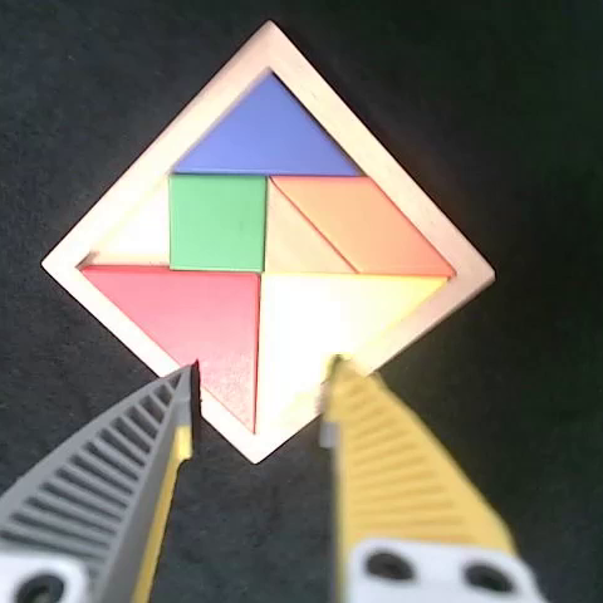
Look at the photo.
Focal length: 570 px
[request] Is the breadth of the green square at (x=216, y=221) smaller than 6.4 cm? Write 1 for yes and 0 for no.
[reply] 1
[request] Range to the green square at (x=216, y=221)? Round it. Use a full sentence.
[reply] The camera sees the green square at (x=216, y=221) at a depth of 21 cm.
